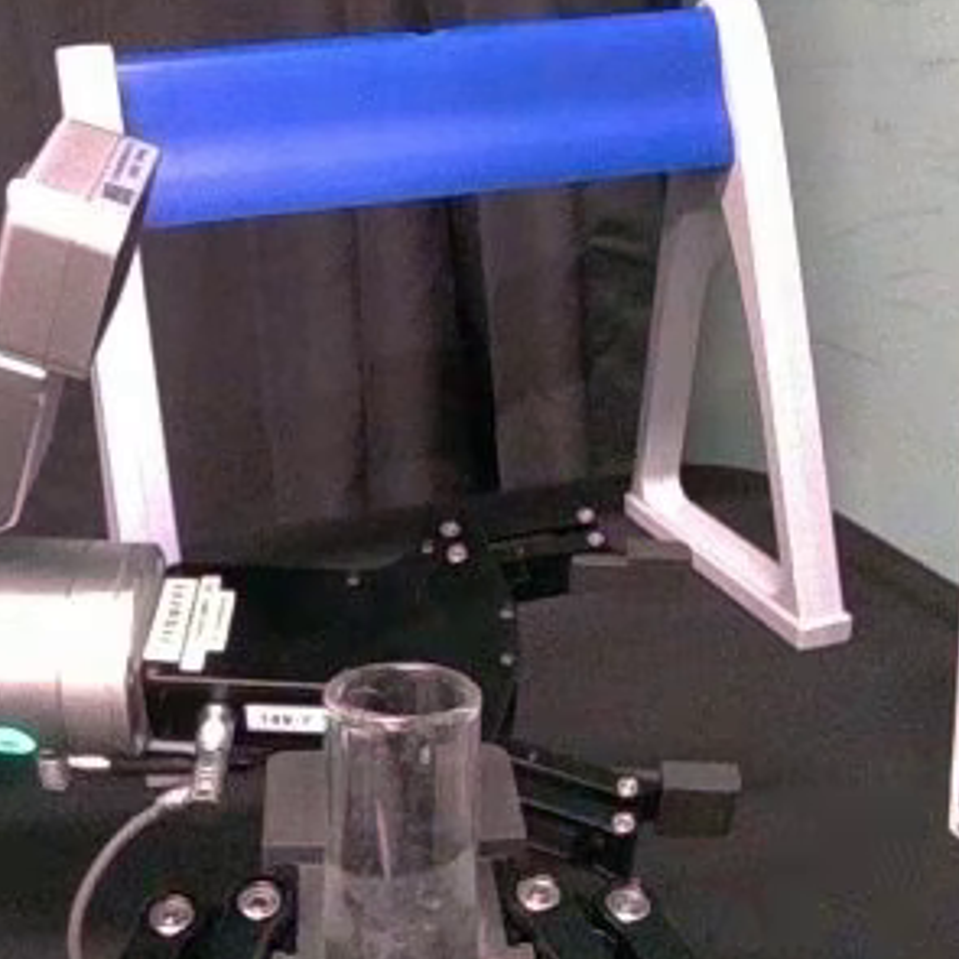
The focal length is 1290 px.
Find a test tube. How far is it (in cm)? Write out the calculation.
Location: (401, 817)
Opposite edges: (323, 856), (479, 856)
Apparent size = 479 - 323 = 156 px
Real size: about 1.8 cm
Depth = focal length * real size / apparent size = 1290 * 1.8 / 156 = 14.9 cm
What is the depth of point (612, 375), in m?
0.878
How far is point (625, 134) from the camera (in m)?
0.537
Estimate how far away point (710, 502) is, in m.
0.696
